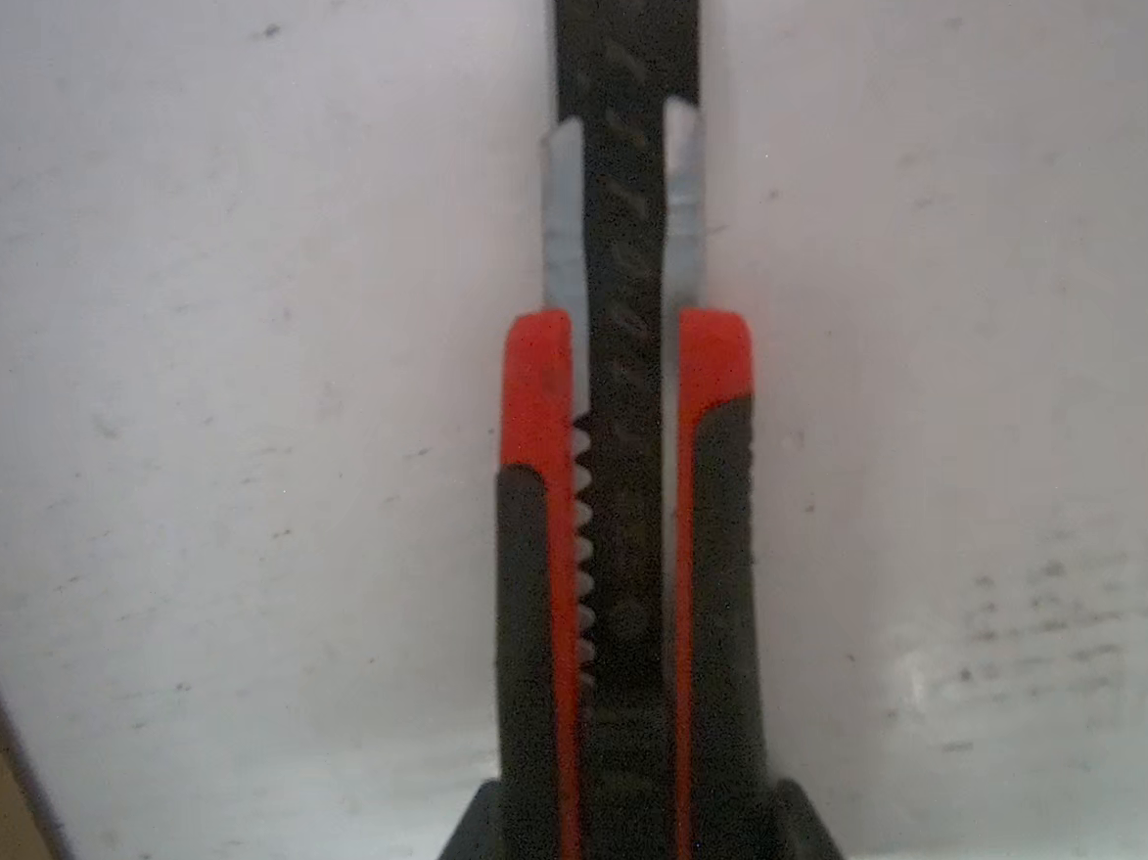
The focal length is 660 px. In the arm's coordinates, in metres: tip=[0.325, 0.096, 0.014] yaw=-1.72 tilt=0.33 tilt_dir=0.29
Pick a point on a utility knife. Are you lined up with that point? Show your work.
Utility knife: pixel (625, 522)
Where the gripper would land: (633, 814)
Offset right in the picture ≈ 0.000 m
Offset up in the picture ≈ 0.042 m
Picture right, in the arm's axes = (cos(yaw), sin(yaw)) = (cos(-1.72), sin(-1.72)) = (-0.149, -0.989)
Picture up, in the arm's axes = (-sin(yaw), cos(yaw)) = (0.989, -0.149)
Move = offset right × picture right + offset up × picture up = 0.000 × (-0.149, -0.989) + 0.042 × (0.989, -0.149) = (0.042, -0.006) m
Goal = tip + move = (0.325, 0.096) + (0.042, -0.006) = (0.367, 0.090) m
Length of the move = √(0.042² + (-0.006)²) = 0.042 m
Lined up (within 0.02 m)? 0.042 ≥ 0.02, so no
